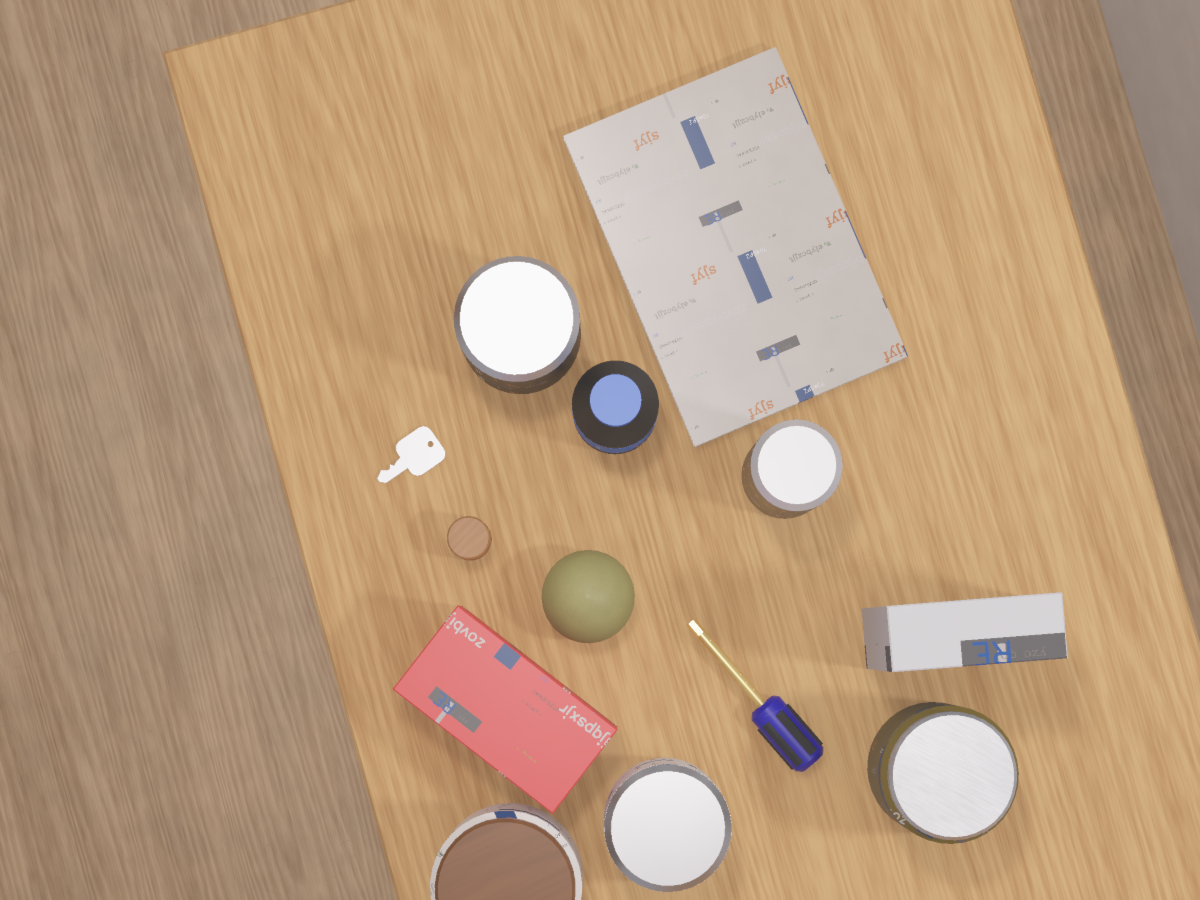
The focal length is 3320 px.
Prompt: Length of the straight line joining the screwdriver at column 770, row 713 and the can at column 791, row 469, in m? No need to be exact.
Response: Looks like 0.2 m.

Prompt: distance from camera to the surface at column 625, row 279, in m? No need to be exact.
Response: Approximately 2.0 m.

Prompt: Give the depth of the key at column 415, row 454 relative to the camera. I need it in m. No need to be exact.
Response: It's 2.0 m away.

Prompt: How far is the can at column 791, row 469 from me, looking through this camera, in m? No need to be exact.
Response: It's 1.9 m away.

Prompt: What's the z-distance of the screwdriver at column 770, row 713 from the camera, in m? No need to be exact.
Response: I'd estimate 2.0 m.

